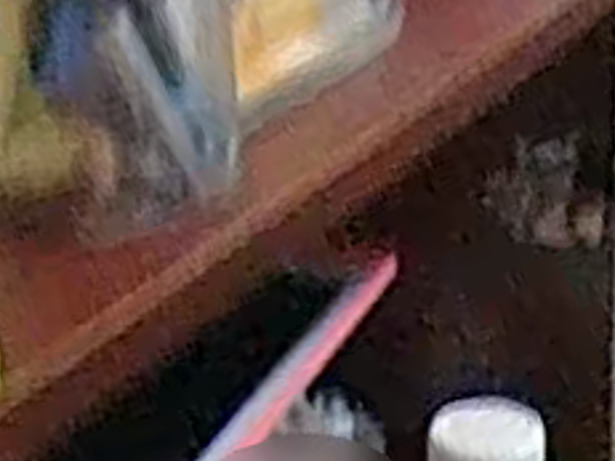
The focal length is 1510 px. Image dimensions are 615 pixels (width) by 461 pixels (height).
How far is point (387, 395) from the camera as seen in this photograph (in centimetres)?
71.6

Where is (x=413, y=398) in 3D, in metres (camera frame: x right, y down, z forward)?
(0.050, 0.079, 0.718)

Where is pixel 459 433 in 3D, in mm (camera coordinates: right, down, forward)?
(66, 88, 660)

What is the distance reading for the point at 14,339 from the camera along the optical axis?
32.5 cm

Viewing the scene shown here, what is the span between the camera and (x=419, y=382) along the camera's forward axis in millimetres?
718

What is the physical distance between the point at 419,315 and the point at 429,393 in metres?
0.040

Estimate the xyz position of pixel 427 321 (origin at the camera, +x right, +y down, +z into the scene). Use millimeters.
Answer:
(56, 42, 706)

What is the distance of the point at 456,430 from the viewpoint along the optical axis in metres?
0.663

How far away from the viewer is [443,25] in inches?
22.90

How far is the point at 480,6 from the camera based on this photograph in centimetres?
58.6

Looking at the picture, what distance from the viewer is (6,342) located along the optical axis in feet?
1.065

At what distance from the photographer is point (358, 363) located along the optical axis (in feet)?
2.327

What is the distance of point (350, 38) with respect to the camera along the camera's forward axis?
464mm
